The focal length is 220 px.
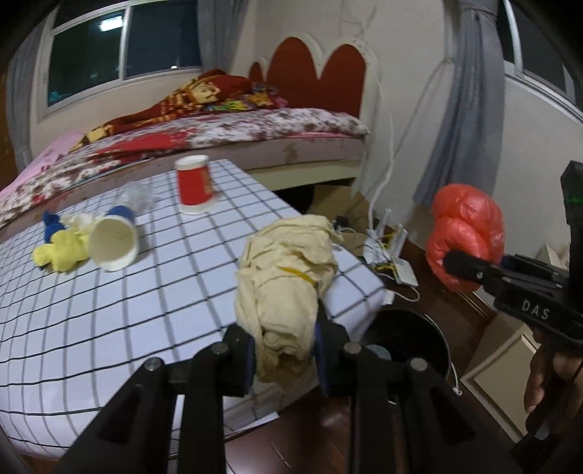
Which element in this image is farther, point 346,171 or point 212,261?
point 346,171

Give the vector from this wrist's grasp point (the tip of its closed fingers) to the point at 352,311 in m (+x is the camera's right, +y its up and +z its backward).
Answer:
(0.065, -0.026, -0.073)

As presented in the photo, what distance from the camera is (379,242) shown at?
3.311ft

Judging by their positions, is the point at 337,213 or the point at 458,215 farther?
the point at 337,213

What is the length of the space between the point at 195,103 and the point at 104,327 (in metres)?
1.464

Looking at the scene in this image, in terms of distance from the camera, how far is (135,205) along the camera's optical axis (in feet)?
1.036

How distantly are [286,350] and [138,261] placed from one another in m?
0.244

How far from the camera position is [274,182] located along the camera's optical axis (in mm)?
808

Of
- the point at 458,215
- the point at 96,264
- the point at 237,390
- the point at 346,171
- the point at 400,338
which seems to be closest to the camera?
the point at 237,390

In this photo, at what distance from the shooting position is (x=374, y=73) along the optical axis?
0.729 meters

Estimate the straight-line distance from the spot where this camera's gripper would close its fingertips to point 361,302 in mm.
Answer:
113

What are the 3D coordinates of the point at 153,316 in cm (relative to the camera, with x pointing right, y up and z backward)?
(-12.8, -6.6, -18.3)

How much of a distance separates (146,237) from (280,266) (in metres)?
0.265

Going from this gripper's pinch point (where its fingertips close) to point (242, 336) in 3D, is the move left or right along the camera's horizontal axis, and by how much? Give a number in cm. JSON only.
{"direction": "left", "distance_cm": 1.8}

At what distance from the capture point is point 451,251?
142mm

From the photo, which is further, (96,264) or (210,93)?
(210,93)

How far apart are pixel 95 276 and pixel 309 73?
4.647 feet

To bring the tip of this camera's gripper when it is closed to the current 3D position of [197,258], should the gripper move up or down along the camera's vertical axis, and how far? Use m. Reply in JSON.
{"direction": "up", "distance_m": 0.023}

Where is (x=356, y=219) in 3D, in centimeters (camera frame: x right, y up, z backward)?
(33.5, 13.6, -100.5)

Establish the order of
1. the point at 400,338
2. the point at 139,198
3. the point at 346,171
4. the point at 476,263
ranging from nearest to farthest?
the point at 476,263 < the point at 139,198 < the point at 400,338 < the point at 346,171

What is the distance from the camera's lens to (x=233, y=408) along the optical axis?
151 mm

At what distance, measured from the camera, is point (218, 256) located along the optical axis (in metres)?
0.256

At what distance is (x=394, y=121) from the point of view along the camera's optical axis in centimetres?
81.1

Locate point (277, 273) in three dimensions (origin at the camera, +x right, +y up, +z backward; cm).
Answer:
(-0.4, -1.2, -10.8)

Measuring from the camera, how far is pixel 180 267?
0.239 m

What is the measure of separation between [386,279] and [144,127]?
4.631ft

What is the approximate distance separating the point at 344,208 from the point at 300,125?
1.656 ft
